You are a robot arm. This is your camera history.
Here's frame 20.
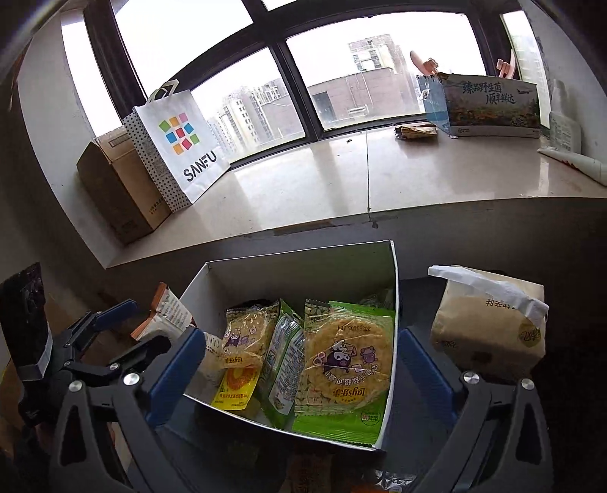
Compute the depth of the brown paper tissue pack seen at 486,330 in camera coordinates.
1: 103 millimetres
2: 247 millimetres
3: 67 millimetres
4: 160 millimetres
4
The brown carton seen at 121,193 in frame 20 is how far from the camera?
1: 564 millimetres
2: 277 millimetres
1
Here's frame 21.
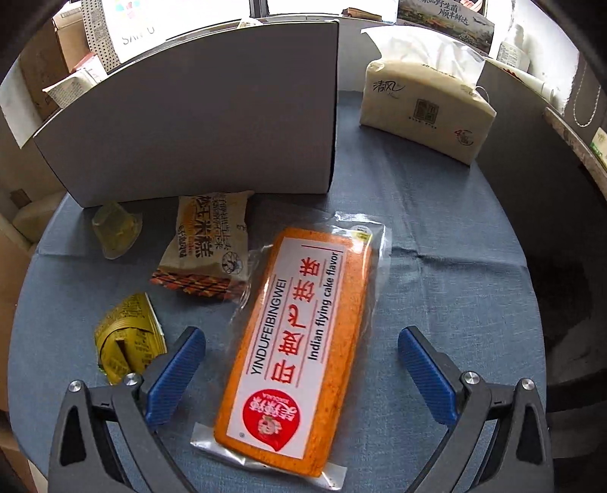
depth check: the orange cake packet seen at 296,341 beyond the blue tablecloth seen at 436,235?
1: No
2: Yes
1
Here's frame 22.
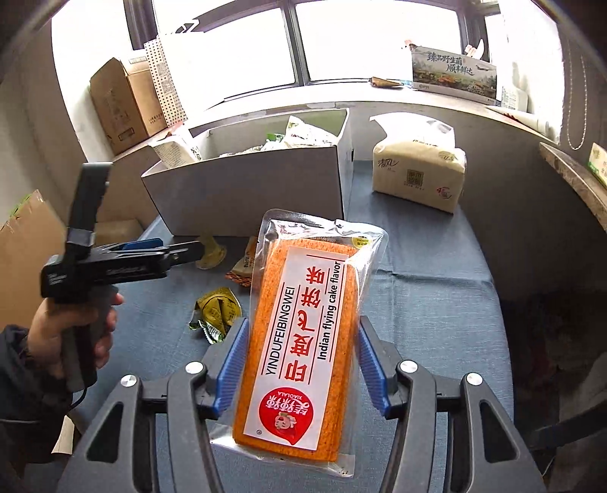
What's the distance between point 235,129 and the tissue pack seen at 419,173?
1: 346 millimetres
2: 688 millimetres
1
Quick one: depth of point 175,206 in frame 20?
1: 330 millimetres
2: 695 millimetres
2
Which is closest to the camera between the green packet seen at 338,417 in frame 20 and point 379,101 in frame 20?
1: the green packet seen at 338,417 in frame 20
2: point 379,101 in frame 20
1
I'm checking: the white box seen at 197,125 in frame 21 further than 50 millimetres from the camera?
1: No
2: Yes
2
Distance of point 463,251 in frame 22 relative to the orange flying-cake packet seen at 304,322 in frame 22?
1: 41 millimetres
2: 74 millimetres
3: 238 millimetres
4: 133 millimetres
3
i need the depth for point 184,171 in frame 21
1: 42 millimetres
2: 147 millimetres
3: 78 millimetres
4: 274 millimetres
2
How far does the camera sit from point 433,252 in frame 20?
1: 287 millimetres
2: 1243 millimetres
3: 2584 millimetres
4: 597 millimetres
1
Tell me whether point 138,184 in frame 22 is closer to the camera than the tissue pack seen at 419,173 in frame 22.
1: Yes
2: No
2
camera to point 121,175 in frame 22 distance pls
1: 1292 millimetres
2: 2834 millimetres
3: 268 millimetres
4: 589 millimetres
4
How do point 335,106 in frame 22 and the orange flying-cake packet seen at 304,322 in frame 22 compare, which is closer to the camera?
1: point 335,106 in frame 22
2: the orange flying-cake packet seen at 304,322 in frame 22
2
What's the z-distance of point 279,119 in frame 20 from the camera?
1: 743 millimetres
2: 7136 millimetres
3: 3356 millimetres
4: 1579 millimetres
1
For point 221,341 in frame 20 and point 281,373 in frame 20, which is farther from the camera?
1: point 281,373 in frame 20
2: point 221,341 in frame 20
2
